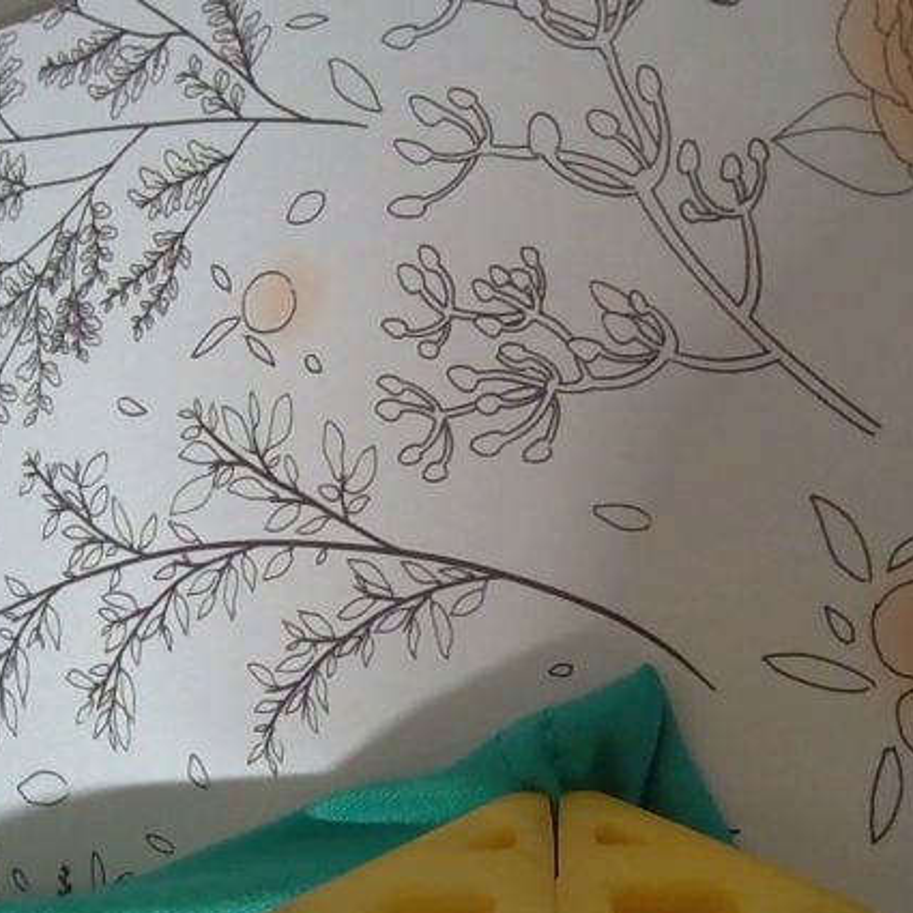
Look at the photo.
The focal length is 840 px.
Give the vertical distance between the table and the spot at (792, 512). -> 0.0 centimetres
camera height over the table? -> 9.5 centimetres
